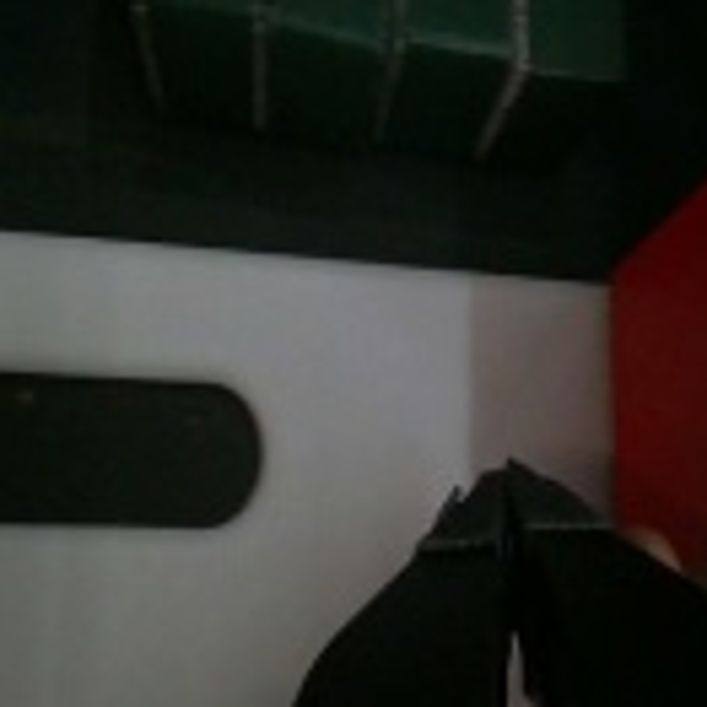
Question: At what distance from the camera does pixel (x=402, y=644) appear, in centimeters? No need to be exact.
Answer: Maybe 9 cm.

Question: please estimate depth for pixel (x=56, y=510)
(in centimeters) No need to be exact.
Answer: Around 17 cm.

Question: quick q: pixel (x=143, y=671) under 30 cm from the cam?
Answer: yes

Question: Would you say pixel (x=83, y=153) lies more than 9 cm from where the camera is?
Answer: yes

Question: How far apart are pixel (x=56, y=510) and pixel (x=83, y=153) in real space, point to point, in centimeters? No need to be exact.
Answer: The distance is about 6 cm.

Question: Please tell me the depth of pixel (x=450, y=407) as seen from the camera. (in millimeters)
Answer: I'd say 184 mm.

